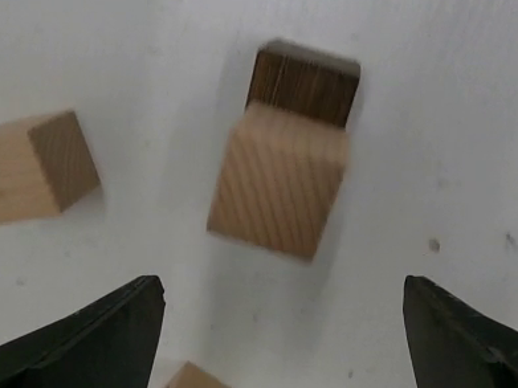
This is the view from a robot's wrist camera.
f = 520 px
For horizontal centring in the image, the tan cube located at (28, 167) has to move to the right.
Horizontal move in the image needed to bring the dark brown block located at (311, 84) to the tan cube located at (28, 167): left.
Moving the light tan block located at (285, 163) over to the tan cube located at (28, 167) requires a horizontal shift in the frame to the left.
